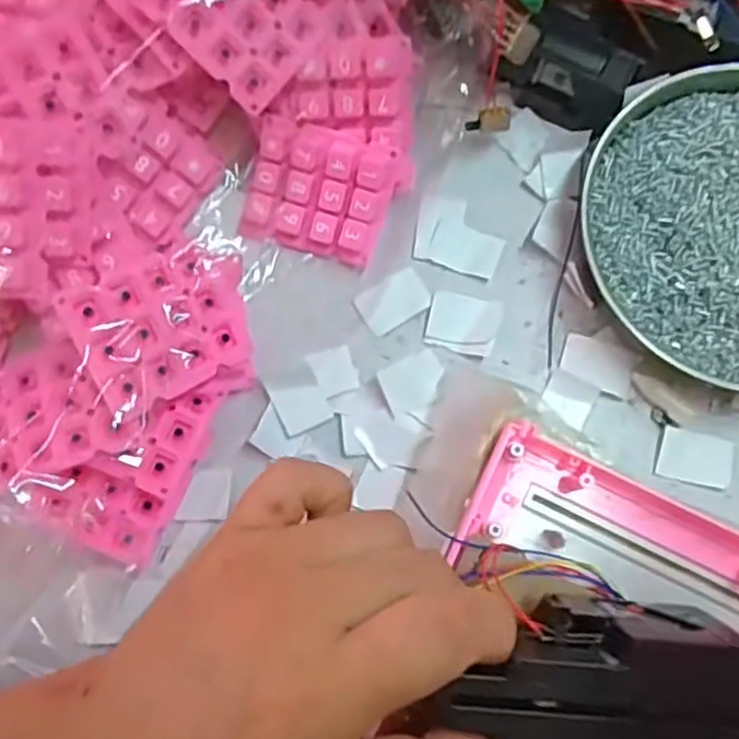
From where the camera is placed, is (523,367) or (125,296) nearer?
(125,296)

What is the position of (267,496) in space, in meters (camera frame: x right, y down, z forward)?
(-0.031, 0.038, 0.219)

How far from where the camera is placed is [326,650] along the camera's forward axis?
0.580 ft

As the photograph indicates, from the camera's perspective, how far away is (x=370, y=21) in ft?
0.949

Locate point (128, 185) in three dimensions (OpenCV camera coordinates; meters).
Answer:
(-0.093, -0.071, 0.279)

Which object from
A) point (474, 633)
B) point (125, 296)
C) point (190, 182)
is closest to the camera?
point (474, 633)

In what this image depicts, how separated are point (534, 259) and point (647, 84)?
0.084m

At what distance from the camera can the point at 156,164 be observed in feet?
0.928

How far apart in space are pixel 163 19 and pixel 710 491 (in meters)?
0.275

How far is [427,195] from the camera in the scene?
314 millimetres

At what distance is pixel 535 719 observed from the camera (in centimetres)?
20.9

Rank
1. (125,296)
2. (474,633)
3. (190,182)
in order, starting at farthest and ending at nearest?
(190,182)
(125,296)
(474,633)

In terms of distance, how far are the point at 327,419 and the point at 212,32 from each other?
15.2 cm

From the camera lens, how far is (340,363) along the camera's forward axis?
299mm

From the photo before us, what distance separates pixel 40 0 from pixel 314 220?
0.409ft

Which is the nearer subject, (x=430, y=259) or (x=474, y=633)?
(x=474, y=633)

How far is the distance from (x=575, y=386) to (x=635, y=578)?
0.260 ft

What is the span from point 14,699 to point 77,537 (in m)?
0.063

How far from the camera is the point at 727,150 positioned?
0.991 feet

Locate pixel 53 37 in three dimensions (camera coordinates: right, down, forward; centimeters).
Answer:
(-11.2, -11.7, 25.7)

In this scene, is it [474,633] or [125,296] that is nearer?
[474,633]

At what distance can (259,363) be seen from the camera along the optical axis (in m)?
0.293

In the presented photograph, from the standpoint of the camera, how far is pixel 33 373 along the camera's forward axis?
27.2cm
